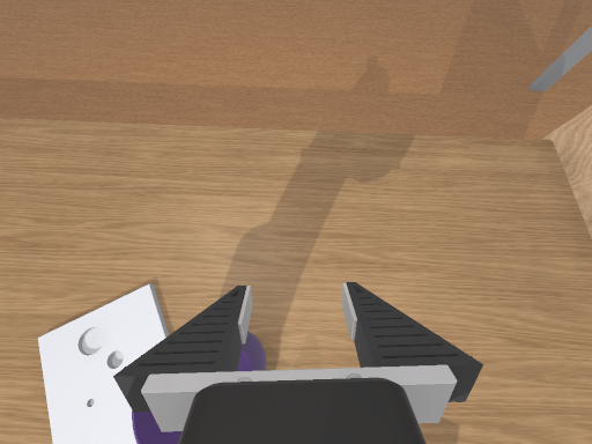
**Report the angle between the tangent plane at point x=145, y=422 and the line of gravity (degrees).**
0

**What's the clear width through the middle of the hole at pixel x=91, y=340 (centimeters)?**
2.6

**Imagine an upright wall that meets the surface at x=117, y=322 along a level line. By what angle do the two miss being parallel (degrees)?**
90

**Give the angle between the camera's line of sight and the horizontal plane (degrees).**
70

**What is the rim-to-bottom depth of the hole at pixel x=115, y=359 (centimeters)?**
0.7

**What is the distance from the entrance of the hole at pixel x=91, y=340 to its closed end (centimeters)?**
0.5

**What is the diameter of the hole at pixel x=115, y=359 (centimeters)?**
1.6

